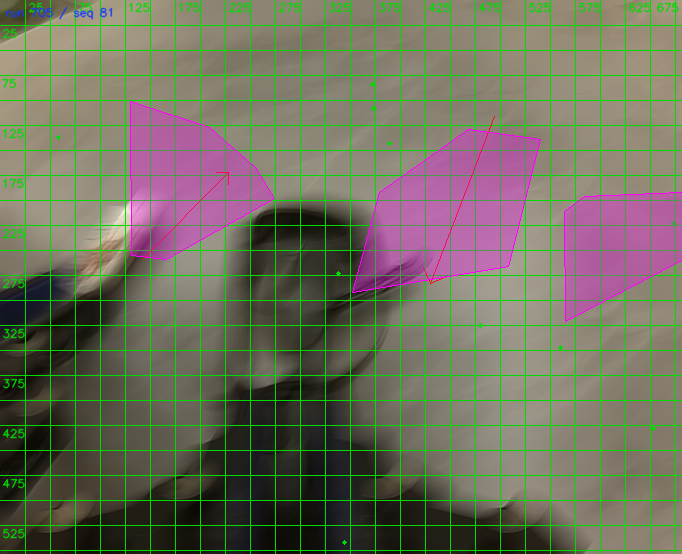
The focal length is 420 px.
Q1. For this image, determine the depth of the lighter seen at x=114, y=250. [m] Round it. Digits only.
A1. 0.16

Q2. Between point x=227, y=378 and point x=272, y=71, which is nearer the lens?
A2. point x=227, y=378

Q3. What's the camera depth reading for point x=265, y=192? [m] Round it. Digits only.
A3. 0.19

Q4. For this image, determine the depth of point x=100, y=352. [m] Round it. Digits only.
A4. 0.15

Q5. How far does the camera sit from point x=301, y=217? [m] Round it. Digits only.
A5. 0.15

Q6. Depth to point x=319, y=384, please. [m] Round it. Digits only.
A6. 0.12

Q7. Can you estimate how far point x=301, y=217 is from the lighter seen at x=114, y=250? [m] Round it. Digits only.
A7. 0.08

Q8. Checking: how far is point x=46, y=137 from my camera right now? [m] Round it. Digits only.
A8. 0.24

